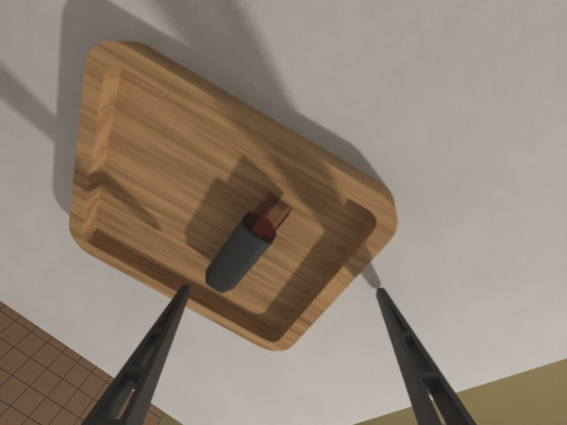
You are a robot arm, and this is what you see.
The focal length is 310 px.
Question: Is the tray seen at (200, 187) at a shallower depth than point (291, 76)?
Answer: No.

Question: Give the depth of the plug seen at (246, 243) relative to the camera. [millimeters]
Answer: Looks like 126 mm.

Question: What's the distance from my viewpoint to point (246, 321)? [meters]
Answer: Estimated at 0.164 m.

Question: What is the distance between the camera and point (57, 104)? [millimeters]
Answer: Looks like 134 mm.

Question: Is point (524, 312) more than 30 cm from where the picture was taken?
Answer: No.

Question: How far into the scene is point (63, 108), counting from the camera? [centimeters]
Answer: About 13.4 cm from the camera.

